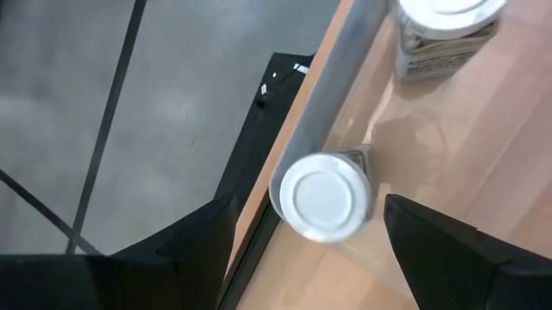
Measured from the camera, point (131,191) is 144.0 cm away.
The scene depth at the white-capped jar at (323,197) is 13.3 cm.
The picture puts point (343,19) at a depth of 21.3 cm.
